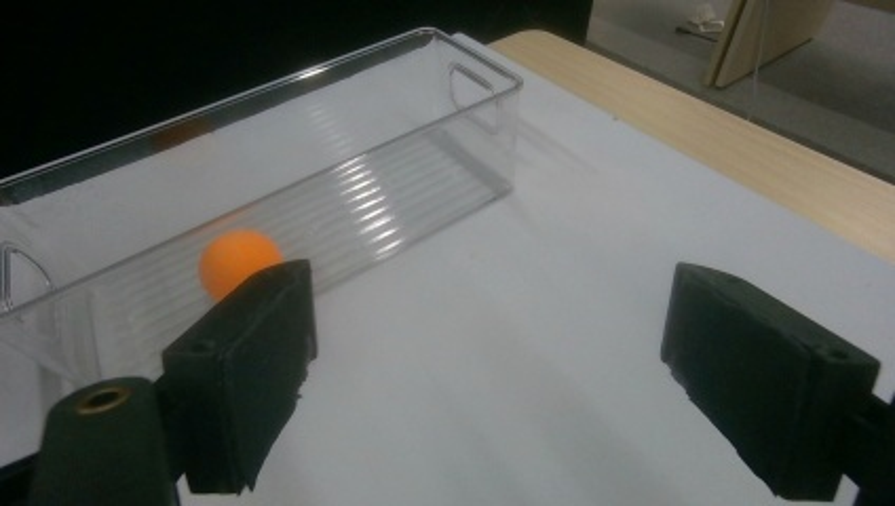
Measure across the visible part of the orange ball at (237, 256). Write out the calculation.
True size ≈ 3.5 cm
Endpoints: (201, 279), (269, 237)
Size in pixels = sqrt((269 - 201)^2 + (279 - 237)^2) = 80 px
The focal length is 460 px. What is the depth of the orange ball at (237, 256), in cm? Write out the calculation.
Depth = focal length * true size / size in pixels = 460 * 3.5 / 80 = 20.1 cm
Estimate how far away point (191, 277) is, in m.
0.20
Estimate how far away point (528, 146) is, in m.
0.33
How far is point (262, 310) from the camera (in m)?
0.06
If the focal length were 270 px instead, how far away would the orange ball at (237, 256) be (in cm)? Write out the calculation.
Depth = focal length * true size / size in pixels = 270 * 3.5 / 80 = 11.8 cm
